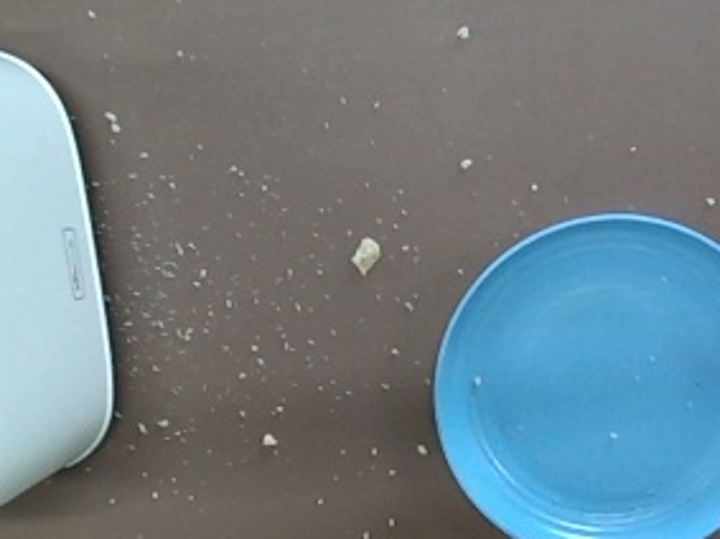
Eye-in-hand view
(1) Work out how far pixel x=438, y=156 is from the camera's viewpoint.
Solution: Approximately 0.550 metres
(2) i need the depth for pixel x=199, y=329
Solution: Approximately 0.576 metres
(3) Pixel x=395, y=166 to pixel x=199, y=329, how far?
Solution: Approximately 0.144 metres
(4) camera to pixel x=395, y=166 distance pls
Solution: Approximately 0.553 metres
